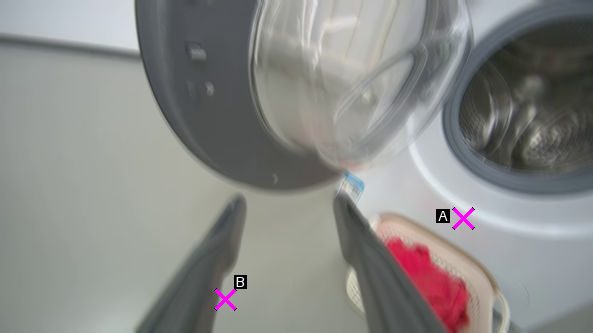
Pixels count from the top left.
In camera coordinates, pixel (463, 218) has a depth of 47.6 cm.
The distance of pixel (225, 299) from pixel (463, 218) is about 52.1 cm.
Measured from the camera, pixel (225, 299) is 43.8 cm away.
